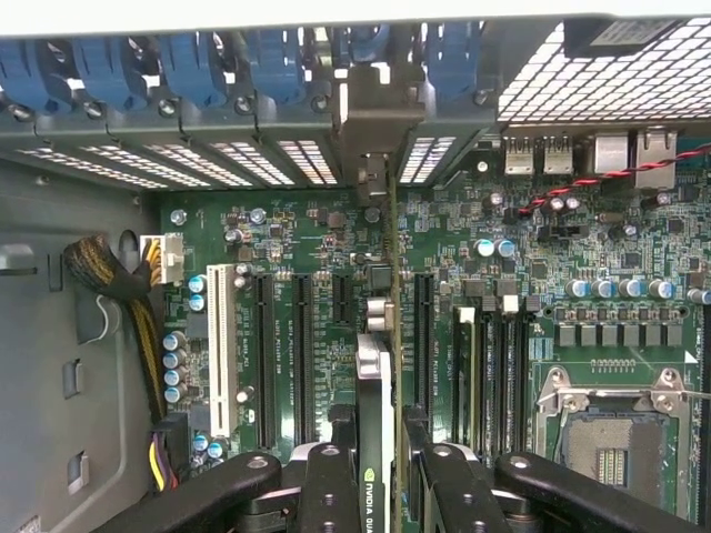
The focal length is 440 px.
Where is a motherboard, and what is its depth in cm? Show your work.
Location: (549, 324)
Edges: (165, 312), (702, 340)
Apparent size = √((702 - 165)² + (340 - 312)²) = 538 px
Real size ≈ 27.5 cm
Distance from the camera = focal length × real size / apparent size = 440 × 27.5 / 538 = 22.5 cm
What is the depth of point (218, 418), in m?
0.218
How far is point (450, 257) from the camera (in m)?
0.221
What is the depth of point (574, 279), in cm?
21.8
